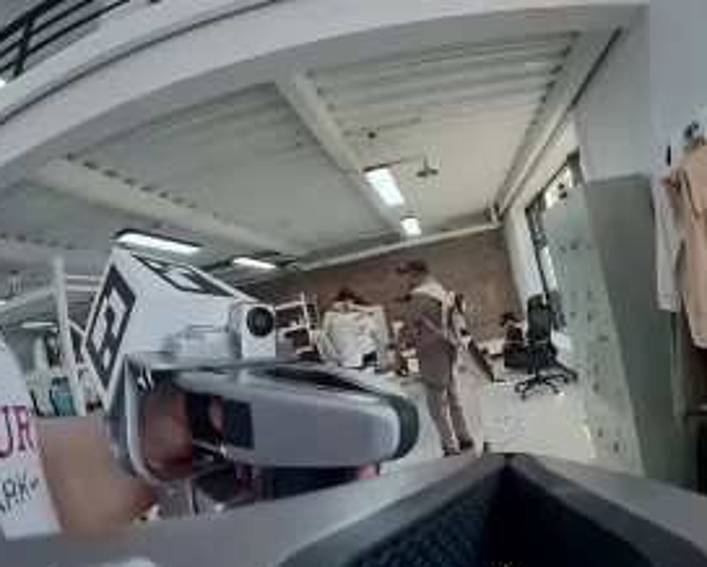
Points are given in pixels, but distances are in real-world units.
distance between the spot at pixel (x=635, y=412) and the spot at pixel (x=372, y=22): 257 centimeters
distance between the spot at pixel (x=372, y=297) and the spot at pixel (x=614, y=71): 497 centimeters
distance between the spot at pixel (x=591, y=391) and the spot at pixel (x=601, y=250): 118 centimeters
the spot at pixel (x=601, y=250) camera depth: 188 centimeters
